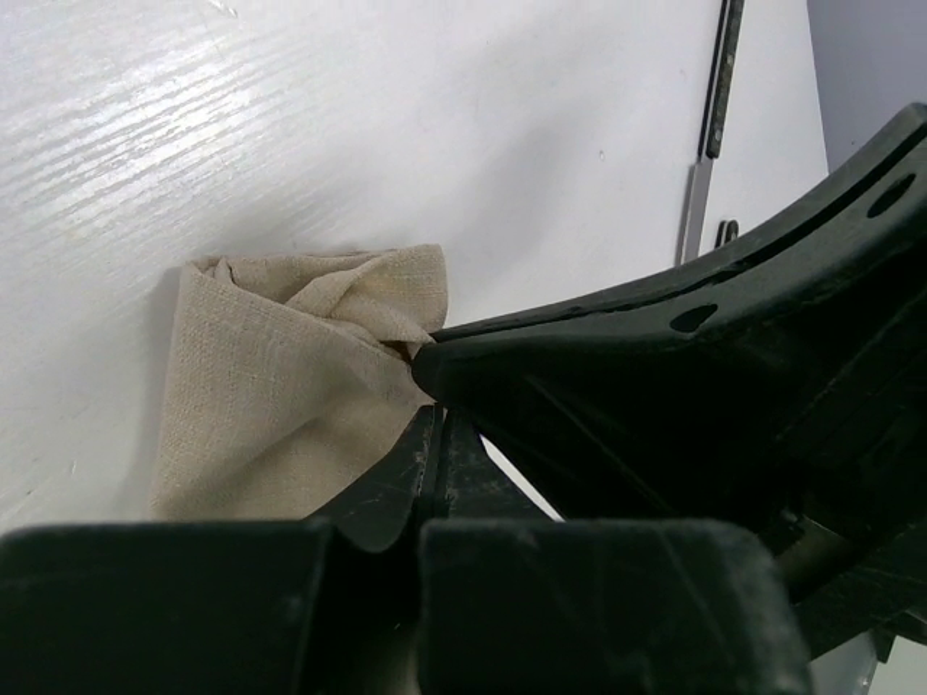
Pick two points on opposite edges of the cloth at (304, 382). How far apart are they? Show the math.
Physical span ~ 6.6 cm
Edges: (167, 382), (413, 382)
Apparent span = 413 - 167 = 246 px
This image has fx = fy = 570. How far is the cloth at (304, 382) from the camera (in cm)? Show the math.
Distance = focal length * physical span / apparent span = 570 * 6.6 / 246 = 15.3 cm
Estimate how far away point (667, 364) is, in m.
0.11
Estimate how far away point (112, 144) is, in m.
0.14
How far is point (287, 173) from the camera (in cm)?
17.5
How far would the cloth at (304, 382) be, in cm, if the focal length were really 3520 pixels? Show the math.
Distance = focal length * physical span / apparent span = 3520 * 6.6 / 246 = 94.4 cm
